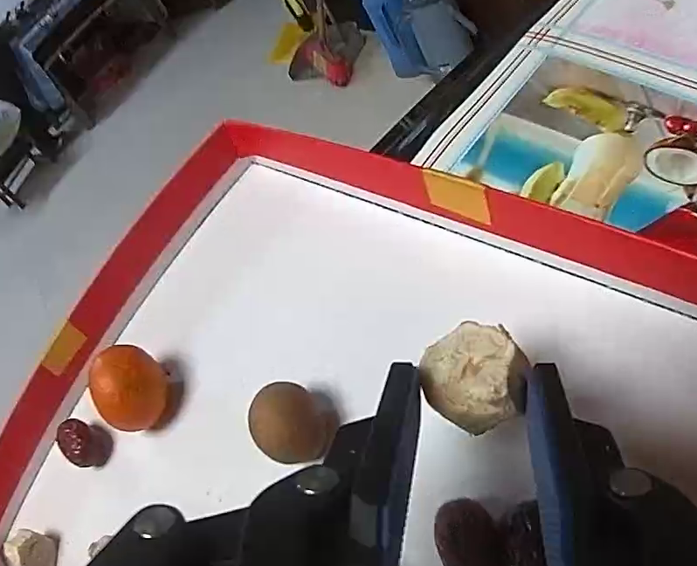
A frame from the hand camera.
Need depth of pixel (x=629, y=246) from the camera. I'd estimate 13.0 centimetres.
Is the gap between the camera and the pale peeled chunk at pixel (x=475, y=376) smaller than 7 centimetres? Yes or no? No.
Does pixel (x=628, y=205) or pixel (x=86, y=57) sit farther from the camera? The more distant is pixel (x=86, y=57).
